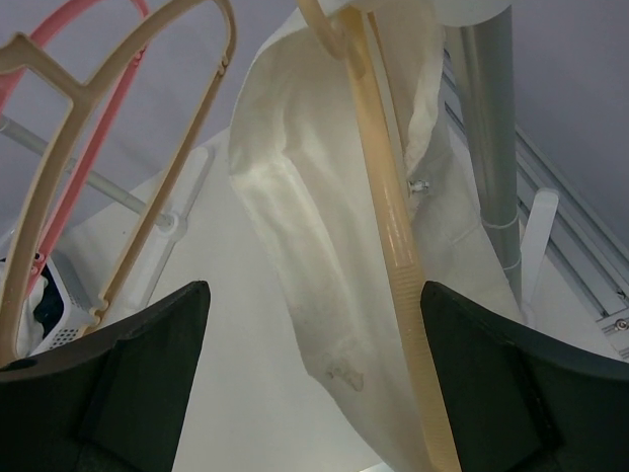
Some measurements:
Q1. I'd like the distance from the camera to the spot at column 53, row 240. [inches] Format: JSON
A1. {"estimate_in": 16.6}

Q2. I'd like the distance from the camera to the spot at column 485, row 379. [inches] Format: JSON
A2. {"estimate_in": 3.7}

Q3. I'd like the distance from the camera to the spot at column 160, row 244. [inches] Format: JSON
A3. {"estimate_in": 30.9}

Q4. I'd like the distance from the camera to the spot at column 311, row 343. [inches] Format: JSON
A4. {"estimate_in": 7.5}

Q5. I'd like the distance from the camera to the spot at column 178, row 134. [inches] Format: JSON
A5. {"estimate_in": 33.2}

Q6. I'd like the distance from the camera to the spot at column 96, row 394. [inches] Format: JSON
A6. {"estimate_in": 3.0}

